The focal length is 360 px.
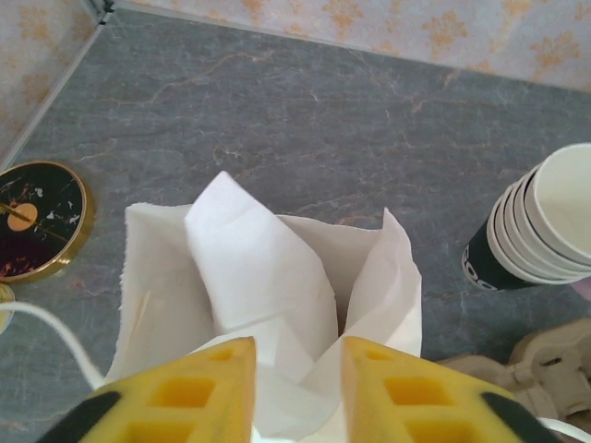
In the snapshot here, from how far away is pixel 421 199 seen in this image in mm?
437

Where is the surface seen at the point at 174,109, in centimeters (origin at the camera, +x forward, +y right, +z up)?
(50.8, -17.5, 15.4)

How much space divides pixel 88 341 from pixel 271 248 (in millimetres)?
352

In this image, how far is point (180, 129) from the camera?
0.494 metres

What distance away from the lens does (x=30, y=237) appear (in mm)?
423

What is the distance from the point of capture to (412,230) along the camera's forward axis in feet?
1.389

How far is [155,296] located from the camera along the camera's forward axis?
155 millimetres

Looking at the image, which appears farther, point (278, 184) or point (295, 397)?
point (278, 184)

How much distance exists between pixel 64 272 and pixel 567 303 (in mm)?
570

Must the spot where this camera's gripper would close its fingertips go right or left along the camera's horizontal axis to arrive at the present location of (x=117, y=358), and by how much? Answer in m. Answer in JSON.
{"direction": "left", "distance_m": 0.069}

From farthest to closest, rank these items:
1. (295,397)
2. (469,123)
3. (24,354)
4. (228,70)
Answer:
(228,70) > (469,123) > (24,354) > (295,397)

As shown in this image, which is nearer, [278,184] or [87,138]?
[278,184]

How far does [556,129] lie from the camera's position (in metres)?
0.465

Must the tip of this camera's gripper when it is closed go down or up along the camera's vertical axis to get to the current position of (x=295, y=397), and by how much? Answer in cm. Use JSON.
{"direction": "down", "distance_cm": 2.6}

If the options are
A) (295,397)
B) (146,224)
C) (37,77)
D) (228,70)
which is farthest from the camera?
(37,77)

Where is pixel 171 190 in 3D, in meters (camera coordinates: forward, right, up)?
(0.459, -0.163, 0.036)

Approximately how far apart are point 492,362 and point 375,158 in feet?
0.858

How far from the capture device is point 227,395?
0.063 meters

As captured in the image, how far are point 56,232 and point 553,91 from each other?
665 millimetres

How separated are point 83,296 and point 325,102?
38.9 cm

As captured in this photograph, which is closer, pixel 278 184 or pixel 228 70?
pixel 278 184

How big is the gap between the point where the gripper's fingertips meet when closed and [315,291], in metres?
0.066

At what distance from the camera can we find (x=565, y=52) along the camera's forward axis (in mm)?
464

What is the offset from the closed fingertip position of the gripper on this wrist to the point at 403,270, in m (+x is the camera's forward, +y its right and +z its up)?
(0.043, 0.039, 0.015)

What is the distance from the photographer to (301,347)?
0.150 meters

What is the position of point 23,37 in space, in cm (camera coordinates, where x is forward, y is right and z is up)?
(53.6, -41.2, 27.1)

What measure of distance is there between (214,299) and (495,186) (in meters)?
0.405
